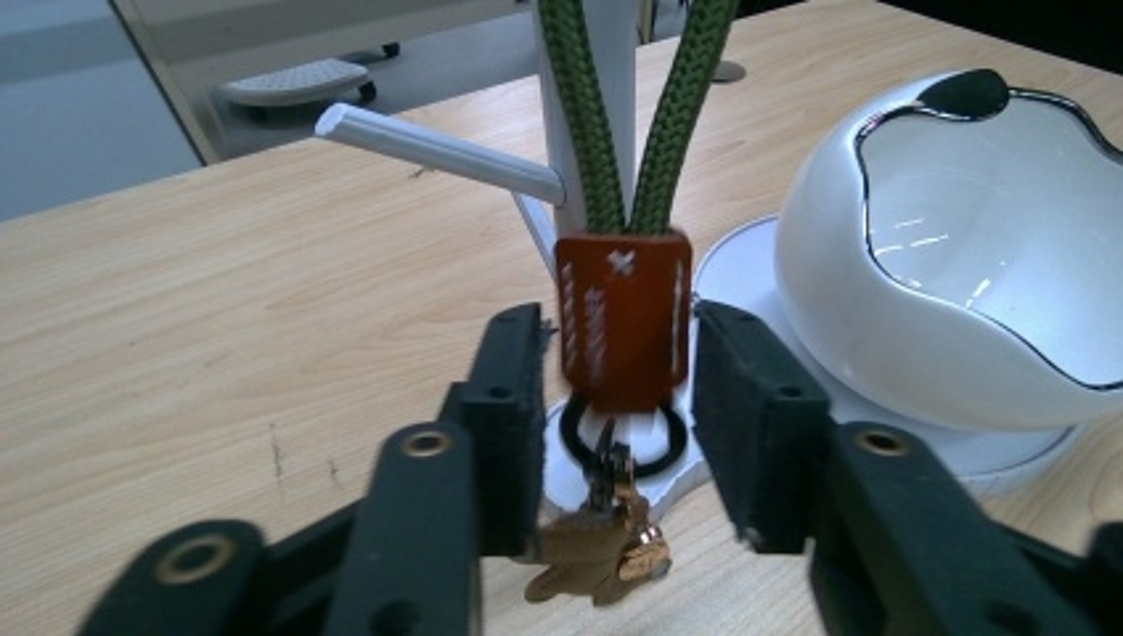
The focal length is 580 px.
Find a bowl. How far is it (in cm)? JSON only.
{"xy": [968, 253], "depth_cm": 24.9}
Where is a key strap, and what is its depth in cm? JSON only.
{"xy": [623, 319], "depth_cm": 9.6}
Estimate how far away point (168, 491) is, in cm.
23.5
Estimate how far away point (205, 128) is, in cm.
136.1
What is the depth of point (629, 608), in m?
0.20
